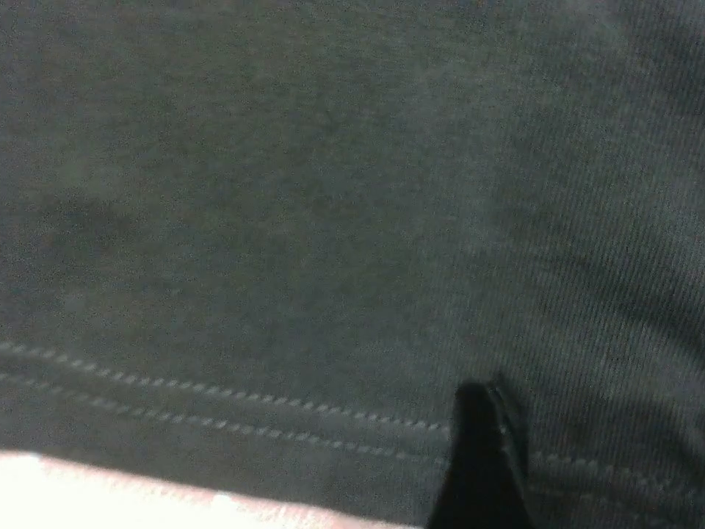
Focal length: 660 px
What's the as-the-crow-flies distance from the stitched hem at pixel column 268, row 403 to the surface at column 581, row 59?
~3 inches
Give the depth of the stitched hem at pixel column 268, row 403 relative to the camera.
~5 inches
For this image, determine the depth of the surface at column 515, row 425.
~5 inches
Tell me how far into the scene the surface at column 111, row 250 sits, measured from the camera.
~5 inches
